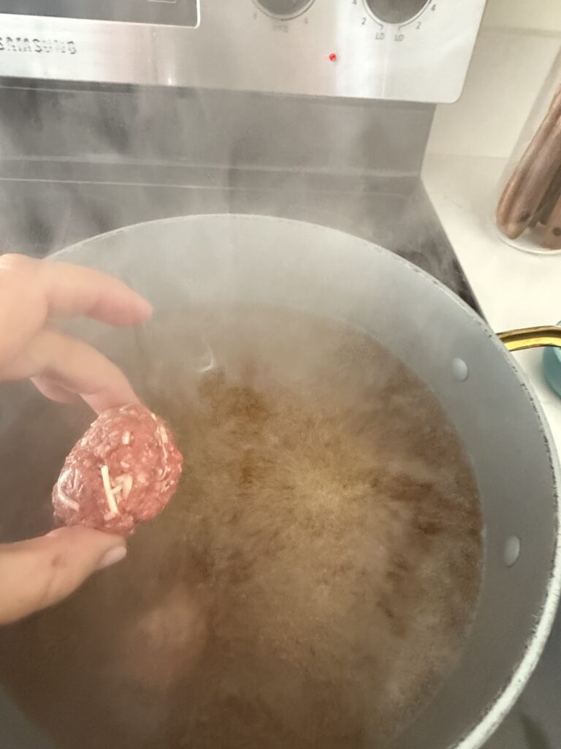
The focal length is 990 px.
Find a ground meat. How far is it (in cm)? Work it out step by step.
Position in the image: (118, 472)
Edge pixels: (67, 524), (164, 423)
Span in pixels = √((164 - 67)² + (524 - 423)²) = 140 px
Real span ≈ 4.0 cm
Depth = focal length × real span / span in pixels = 990 × 4.0 / 140 = 28.3 cm
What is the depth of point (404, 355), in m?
0.35
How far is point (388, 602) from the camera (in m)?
0.29
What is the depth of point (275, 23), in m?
0.31
